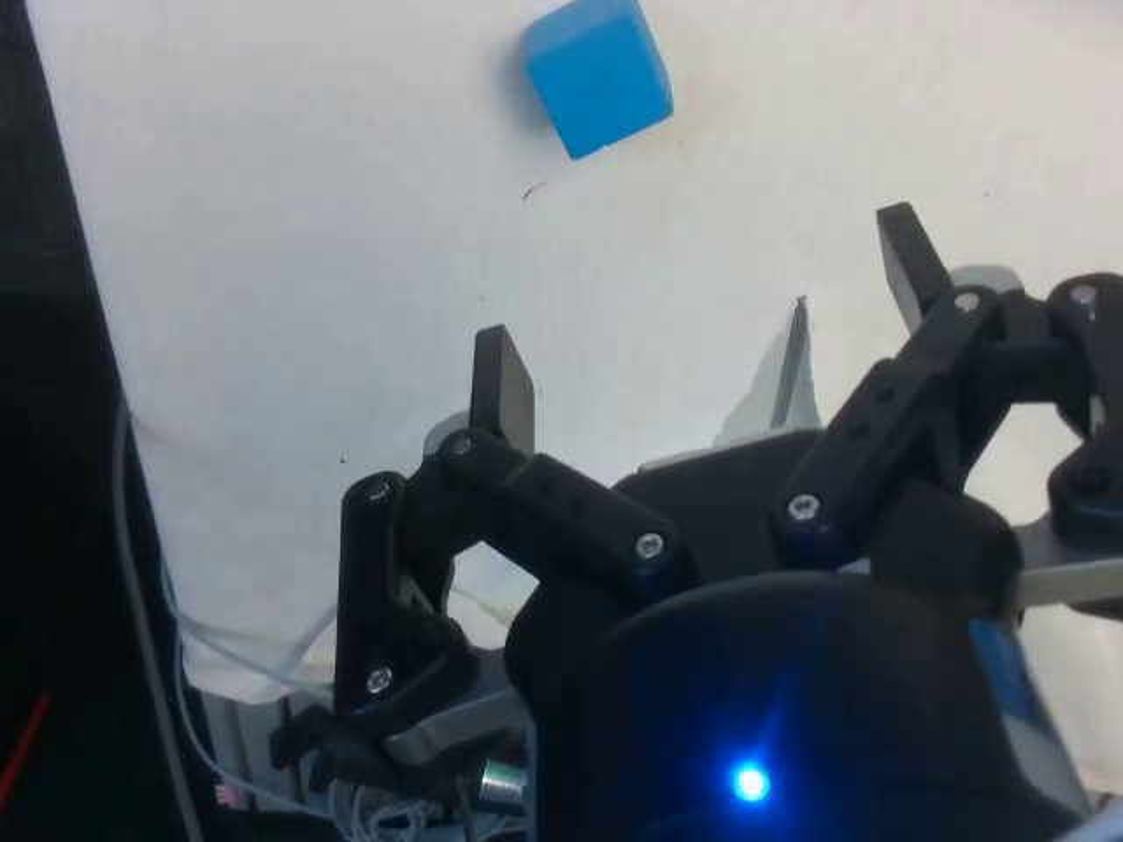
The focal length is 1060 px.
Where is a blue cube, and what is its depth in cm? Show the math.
Pixel: (593, 62)
Edges: (541, 96), (654, 44)
Size in the image = sqrt((654 - 541)^2 + (96 - 44)^2) = 124 px
Real size: about 5.2 cm
Depth = focal length * real size / size in the image = 1060 * 5.2 / 124 = 44.5 cm
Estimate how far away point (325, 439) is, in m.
0.644
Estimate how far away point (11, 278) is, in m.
1.497
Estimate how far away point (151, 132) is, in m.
0.529
